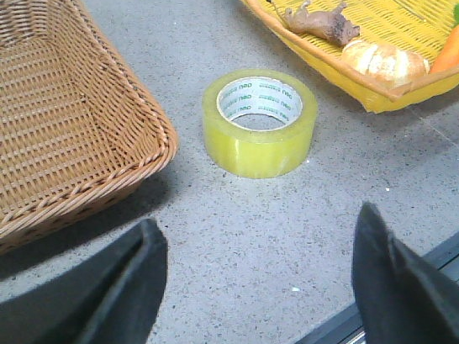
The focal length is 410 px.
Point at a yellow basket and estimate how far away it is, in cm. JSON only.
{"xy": [406, 13], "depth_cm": 61.7}
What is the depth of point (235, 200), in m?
0.372
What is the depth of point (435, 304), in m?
0.076
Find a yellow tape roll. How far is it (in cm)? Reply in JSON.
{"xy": [249, 153], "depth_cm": 36.7}
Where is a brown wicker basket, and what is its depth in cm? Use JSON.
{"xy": [85, 132], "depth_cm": 39.6}
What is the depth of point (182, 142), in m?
0.418
